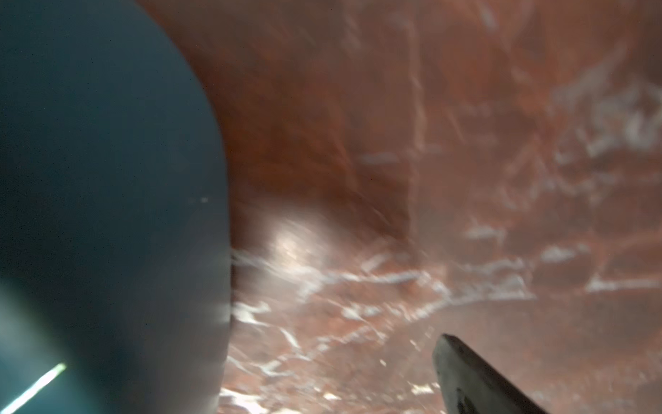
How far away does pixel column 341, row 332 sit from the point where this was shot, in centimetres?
11.0 cm
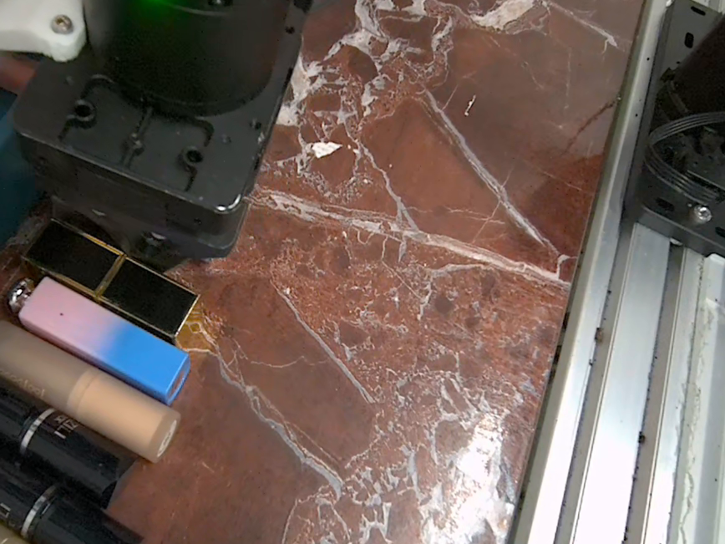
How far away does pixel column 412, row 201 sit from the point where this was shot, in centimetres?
31.7 cm
